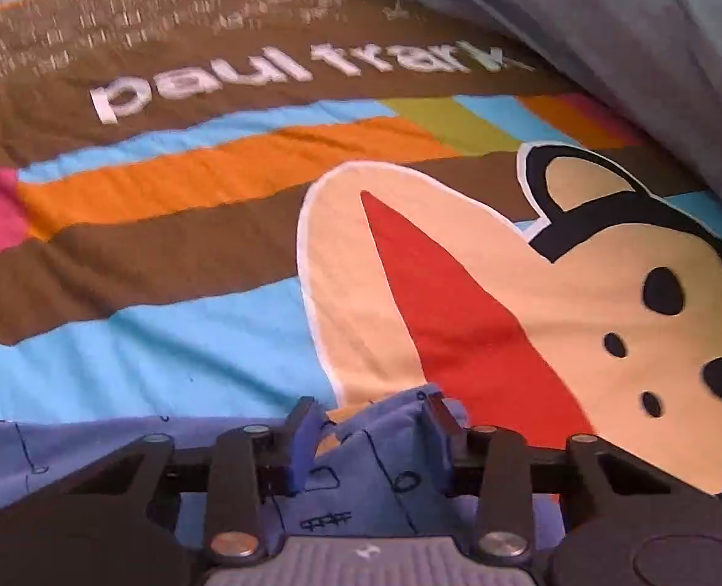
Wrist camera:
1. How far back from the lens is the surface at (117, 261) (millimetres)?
199 mm
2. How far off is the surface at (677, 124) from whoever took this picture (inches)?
11.5 in
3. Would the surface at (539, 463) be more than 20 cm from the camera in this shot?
no
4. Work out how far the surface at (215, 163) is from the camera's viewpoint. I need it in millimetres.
257 mm
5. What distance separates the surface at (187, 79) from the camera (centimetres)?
32.9 cm
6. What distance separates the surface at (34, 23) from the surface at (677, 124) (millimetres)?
838 mm
